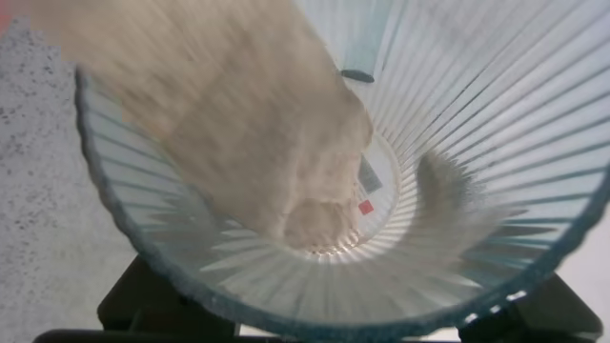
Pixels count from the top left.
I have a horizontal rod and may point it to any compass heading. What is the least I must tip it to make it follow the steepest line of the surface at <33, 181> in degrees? 0
